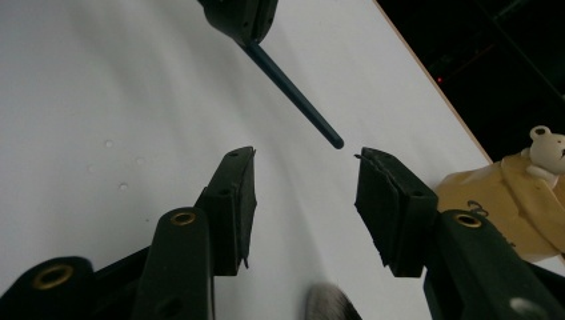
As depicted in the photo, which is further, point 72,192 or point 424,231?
point 72,192

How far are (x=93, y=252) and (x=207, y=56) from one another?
0.14 m

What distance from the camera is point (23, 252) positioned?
0.315 ft

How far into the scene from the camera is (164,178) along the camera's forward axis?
135 millimetres

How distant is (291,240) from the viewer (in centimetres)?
15.4

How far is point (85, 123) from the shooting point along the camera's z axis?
0.13 meters

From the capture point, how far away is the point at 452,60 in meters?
1.80

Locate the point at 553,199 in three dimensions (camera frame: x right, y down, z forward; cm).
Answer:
(17.2, 2.5, 18.2)

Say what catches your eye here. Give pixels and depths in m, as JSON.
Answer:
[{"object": "cup", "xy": [497, 200], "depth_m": 0.204}, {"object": "little bear", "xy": [548, 147], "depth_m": 0.183}]

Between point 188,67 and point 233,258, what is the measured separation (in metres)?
0.14

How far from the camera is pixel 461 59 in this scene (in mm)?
1781

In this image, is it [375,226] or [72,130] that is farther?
[72,130]

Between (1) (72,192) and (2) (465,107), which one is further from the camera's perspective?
(2) (465,107)

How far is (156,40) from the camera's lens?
0.18m

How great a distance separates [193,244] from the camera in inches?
2.24

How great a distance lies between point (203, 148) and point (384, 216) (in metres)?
0.10

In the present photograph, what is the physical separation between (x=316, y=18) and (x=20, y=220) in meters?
0.32

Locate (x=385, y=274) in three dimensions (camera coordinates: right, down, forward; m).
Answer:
(0.064, 0.070, 0.177)
